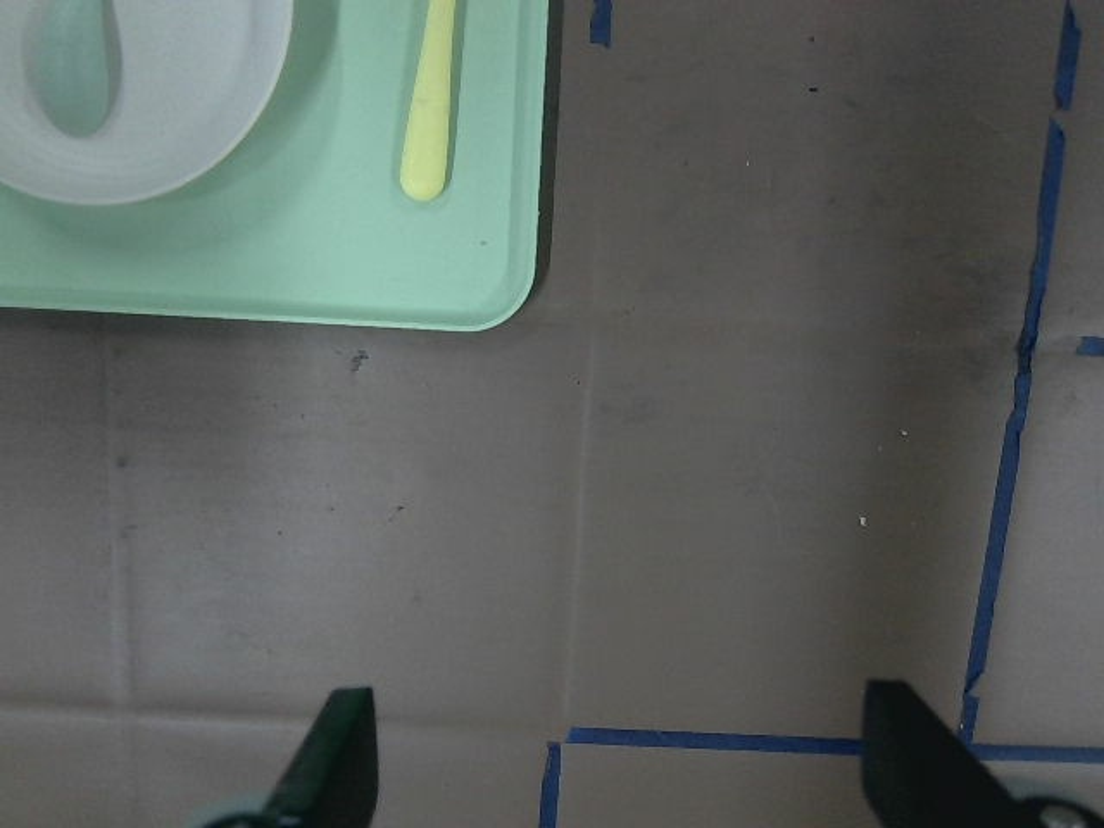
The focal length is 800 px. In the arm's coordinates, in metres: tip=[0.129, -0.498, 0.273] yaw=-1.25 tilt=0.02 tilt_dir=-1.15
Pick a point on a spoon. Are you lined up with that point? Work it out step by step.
Spoon: at (75, 43)
Spot straight below the gripper: (571, 474)
Gap right in the picture ≈ -0.235 m
Gap up in the picture ≈ 0.219 m
Picture right, in the arm's axes = (cos(yaw), sin(yaw)) = (cos(-1.25), sin(-1.25)) = (0.315, -0.949)
Picture up, in the arm's axes = (-sin(yaw), cos(yaw)) = (0.949, 0.315)
Move = gap right * picture right + gap up * picture up = -0.235 * (0.315, -0.949) + 0.219 * (0.949, 0.315) = (0.134, 0.292) m
Target = tip + move = (0.129, -0.498) + (0.134, 0.292) = (0.263, -0.206) m
Distance to move = sqrt(0.134^2 + 0.292^2) = 0.321 m
Lined up (within 0.02 m)? 0.321 >= 0.02, so no
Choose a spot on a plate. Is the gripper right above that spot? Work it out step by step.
Plate: at (200, 61)
Spot straight below the gripper: (571, 474)
Gap right in the picture ≈ -0.176 m
Gap up in the picture ≈ 0.210 m
Picture right, in the arm's axes = (cos(yaw), sin(yaw)) = (cos(-1.25), sin(-1.25)) = (0.315, -0.949)
Picture up, in the arm's axes = (-sin(yaw), cos(yaw)) = (0.949, 0.315)
Move = gap right * picture right + gap up * picture up = -0.176 * (0.315, -0.949) + 0.210 * (0.949, 0.315) = (0.144, 0.233) m
Target = tip + move = (0.129, -0.498) + (0.144, 0.233) = (0.273, -0.265) m
Distance to move = sqrt(0.144^2 + 0.233^2) = 0.274 m
Lined up (within 0.02 m)? 0.274 >= 0.02, so no
